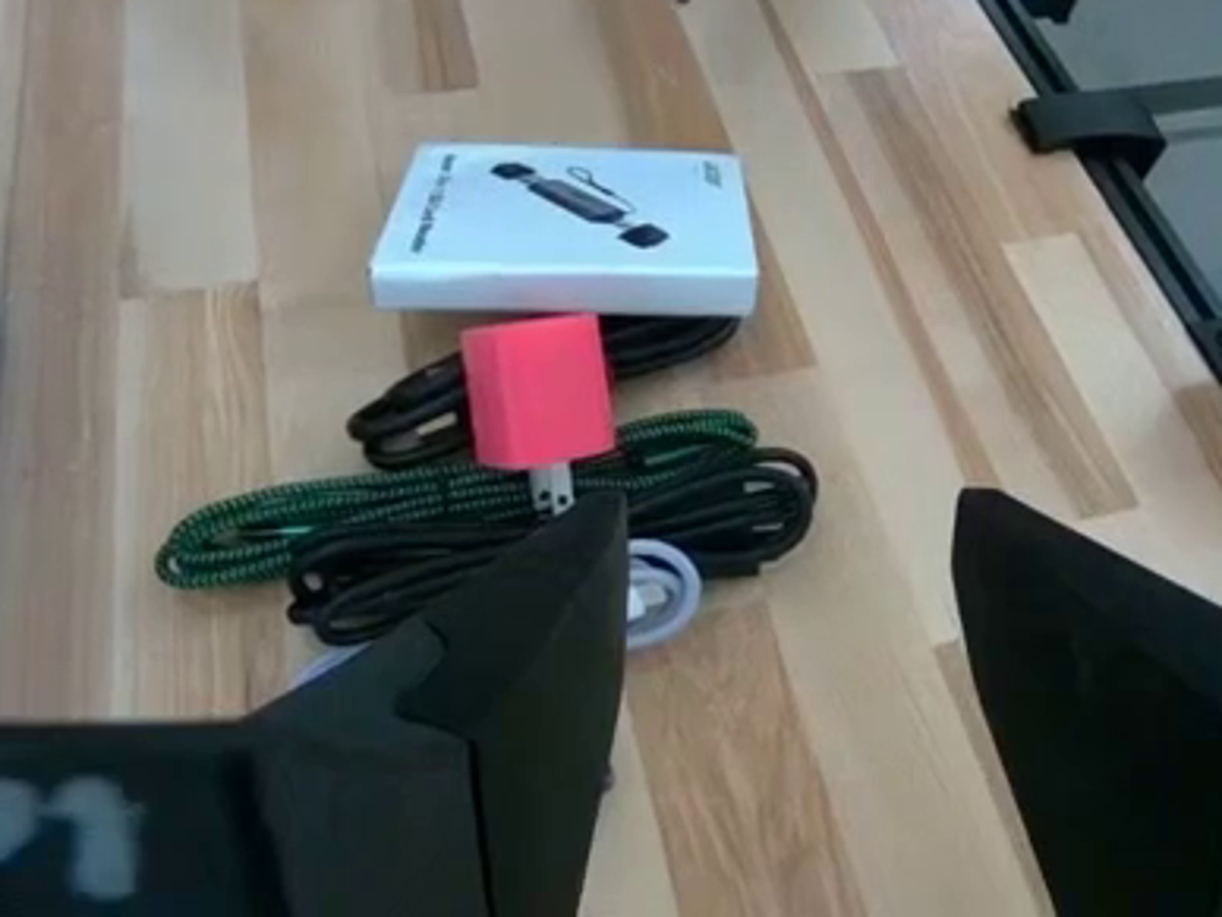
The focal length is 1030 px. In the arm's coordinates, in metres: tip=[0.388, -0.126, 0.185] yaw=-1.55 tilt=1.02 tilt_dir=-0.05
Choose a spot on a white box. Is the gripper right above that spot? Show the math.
White box: at (530, 225)
Spot straight below the gripper: (662, 890)
Error right in the picture ≈ -0.051 m
Error up in the picture ≈ 0.181 m
Picture right, in the arm's axes = (cos(yaw), sin(yaw)) = (cos(-1.55), sin(-1.55)) = (0.021, -1.000)
Picture up, in the arm's axes = (-sin(yaw), cos(yaw)) = (1.000, 0.021)
Move = error right × picture right + error up × picture up = -0.051 × (0.021, -1.000) + 0.181 × (1.000, 0.021) = (0.180, 0.055) m
New position = tip + move = (0.388, -0.126) + (0.180, 0.055) = (0.568, -0.071) m
Length of the move = √(0.180² + 0.055²) = 0.188 m
Lined up (within 0.02 m)? 0.188 ≥ 0.02, so no
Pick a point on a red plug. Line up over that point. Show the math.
Red plug: at (536, 379)
Spot straight below the gripper: (662, 890)
Error right in the picture ≈ -0.042 m
Error up in the picture ≈ 0.112 m
Picture right, in the arm's axes = (cos(yaw), sin(yaw)) = (cos(-1.55), sin(-1.55)) = (0.021, -1.000)
Picture up, in the arm's axes = (-sin(yaw), cos(yaw)) = (1.000, 0.021)
Move = error right × picture right + error up × picture up = -0.042 × (0.021, -1.000) + 0.112 × (1.000, 0.021) = (0.111, 0.044) m
New position = tip + move = (0.388, -0.126) + (0.111, 0.044) = (0.499, -0.082) m
Length of the move = √(0.111² + 0.044²) = 0.119 m
Lined up to begin with (within 0.02 m)? 0.119 ≥ 0.02, so no
